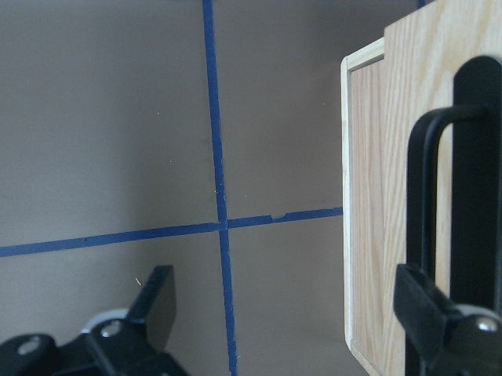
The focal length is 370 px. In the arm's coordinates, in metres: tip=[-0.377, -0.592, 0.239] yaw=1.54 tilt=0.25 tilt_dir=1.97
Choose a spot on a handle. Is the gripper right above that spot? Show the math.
Handle: pixel (478, 172)
Spot straight below the gripper: (223, 203)
Gap right in the image ≈ 0.098 m
Gap up in the image ≈ 0.042 m
Image right, in the arm's axes = (cos(yaw), sin(yaw)) = (cos(1.54), sin(1.54)) = (0.031, 1.000)
Image up, in the arm's axes = (-sin(yaw), cos(yaw)) = (-1.000, 0.031)
Move = gap right × image right + gap up × image up = 0.098 × (0.031, 1.000) + 0.042 × (-1.000, 0.031) = (-0.039, 0.099) m
Target = tip + move = (-0.377, -0.592) + (-0.039, 0.099) = (-0.416, -0.493) m
Distance to move = √((-0.039)² + 0.099²) = 0.106 m
Lined up (within 0.02 m)? 0.106 ≥ 0.02, so no
